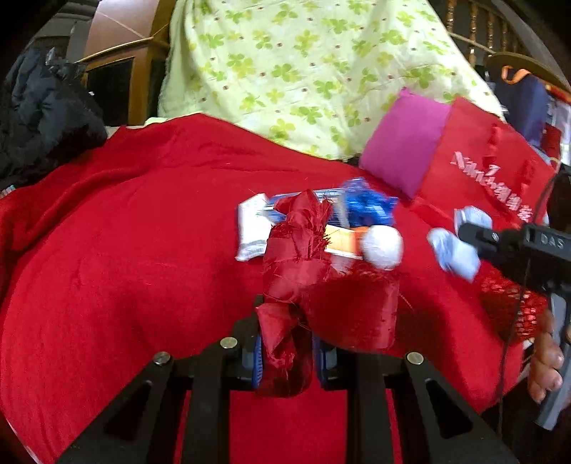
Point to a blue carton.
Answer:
[327, 194]

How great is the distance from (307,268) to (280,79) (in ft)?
3.133

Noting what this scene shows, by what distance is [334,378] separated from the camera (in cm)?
6.6

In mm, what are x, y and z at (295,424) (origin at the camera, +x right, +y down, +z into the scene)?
(8, 132, 121)

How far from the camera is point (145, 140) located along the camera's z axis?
41.3 cm

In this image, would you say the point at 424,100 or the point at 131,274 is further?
the point at 424,100

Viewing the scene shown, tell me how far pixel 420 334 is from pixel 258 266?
0.206 m

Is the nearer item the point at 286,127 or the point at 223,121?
the point at 223,121

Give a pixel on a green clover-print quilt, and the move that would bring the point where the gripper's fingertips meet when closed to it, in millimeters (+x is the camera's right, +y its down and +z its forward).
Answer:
(303, 71), offset (83, -792, 606)

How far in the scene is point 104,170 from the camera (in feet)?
1.059

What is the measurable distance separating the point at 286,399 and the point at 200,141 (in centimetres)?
57.5

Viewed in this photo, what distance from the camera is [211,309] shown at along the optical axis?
189mm

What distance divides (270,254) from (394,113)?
73.6 centimetres

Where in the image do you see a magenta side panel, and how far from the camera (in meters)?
(403, 143), 0.528 meters

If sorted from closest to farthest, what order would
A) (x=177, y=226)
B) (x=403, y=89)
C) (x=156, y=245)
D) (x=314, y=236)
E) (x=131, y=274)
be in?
(x=314, y=236), (x=131, y=274), (x=156, y=245), (x=177, y=226), (x=403, y=89)

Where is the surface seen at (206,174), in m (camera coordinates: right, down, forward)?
(-0.165, -0.149, 0.427)

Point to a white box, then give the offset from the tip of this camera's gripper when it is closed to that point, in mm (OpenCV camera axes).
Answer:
(252, 227), offset (-41, -57, 142)

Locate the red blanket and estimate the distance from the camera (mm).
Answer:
(118, 257), 206 mm

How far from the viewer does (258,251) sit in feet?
0.794

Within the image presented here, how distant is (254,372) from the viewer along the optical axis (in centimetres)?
6.9

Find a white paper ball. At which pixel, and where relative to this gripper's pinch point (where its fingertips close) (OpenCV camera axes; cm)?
(382,246), offset (12.1, -3.2, 12.3)

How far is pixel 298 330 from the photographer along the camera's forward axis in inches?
3.67

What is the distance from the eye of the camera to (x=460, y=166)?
350mm
